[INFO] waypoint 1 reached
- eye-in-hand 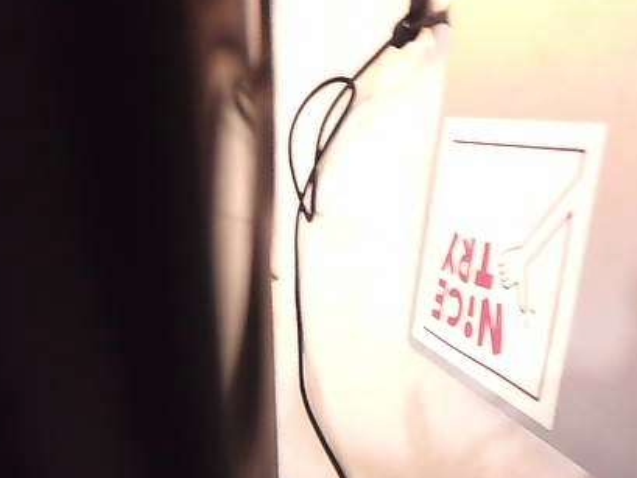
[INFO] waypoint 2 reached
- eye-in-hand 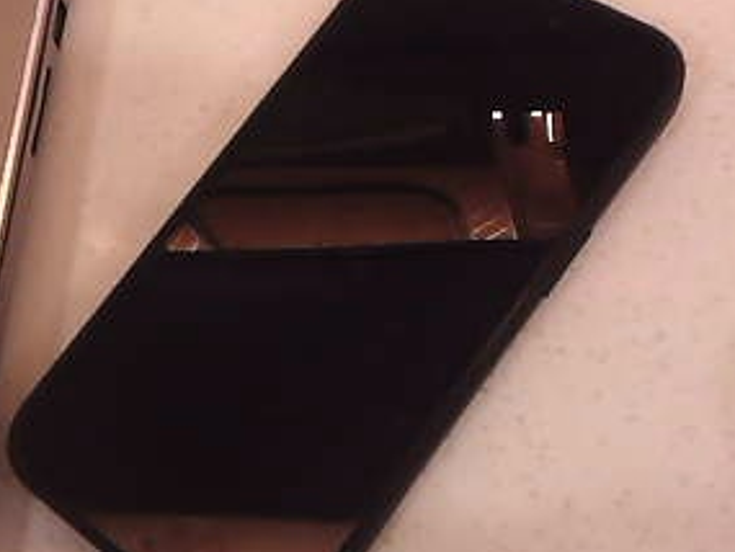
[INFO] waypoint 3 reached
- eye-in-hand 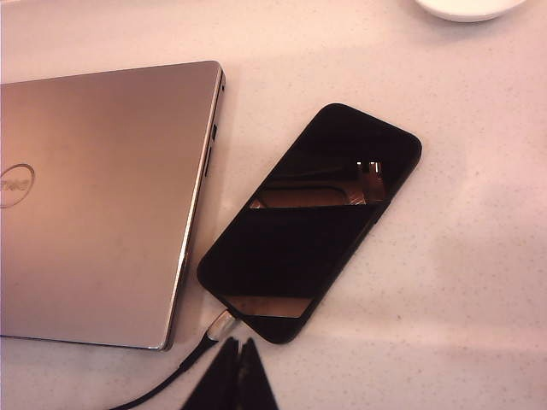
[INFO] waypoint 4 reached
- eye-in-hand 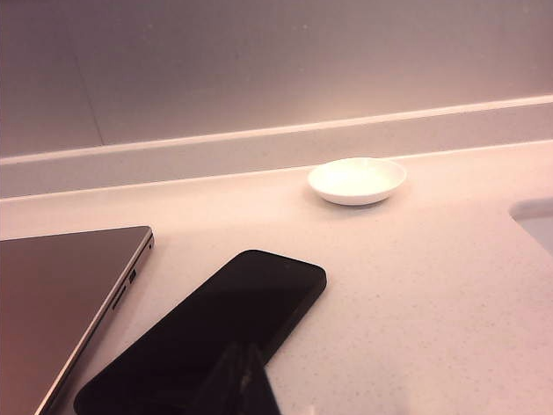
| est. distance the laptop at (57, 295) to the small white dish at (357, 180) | 12.0 in. |
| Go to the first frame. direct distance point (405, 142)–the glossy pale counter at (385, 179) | 1.1 in. |
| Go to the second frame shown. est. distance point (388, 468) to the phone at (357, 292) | 1.5 in. |
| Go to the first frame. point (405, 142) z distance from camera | 14.2 in. |
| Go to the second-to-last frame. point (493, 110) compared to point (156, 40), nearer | Point (493, 110). |
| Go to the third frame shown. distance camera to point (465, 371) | 8.2 in. |
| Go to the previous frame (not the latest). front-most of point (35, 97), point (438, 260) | Point (438, 260). |
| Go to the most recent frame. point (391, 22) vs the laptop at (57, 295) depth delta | 6.6 in. |
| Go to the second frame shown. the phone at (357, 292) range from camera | 10.1 in. |
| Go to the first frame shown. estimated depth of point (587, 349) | 7.8 in. |
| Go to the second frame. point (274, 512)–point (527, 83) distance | 4.4 in. |
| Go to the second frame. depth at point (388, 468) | 9.5 in. |
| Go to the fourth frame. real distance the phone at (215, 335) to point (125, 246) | 5.4 in. |
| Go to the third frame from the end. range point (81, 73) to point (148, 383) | 3.7 in. |
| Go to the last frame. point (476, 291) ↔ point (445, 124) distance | 11.0 in. |
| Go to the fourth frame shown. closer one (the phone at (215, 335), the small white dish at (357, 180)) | The phone. |
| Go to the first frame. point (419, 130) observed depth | 13.8 in. |
